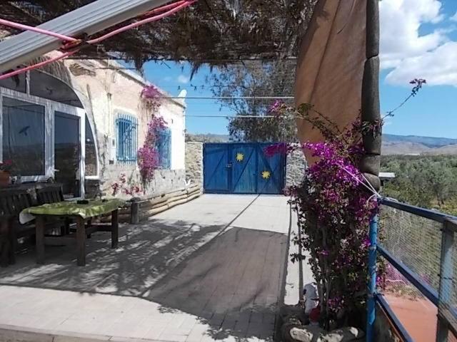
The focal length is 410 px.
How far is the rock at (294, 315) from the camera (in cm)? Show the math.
Opposite edges: (280, 316), (307, 316)
Real size ≈ 23.3 cm
Size in the image = 307 - 280 = 27 px
Distance from the camera = focal length · real size / size in the image = 410 · 23.3 / 27 = 353.8 cm
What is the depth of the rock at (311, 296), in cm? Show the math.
Opposite edges: (307, 283), (309, 313)
Real size ≈ 25.8 cm
Size in the image = √((309 - 307)² + (313 - 283)²) = 30 px
Distance from the camera = focal length · real size / size in the image = 410 · 25.8 / 30 = 352.6 cm
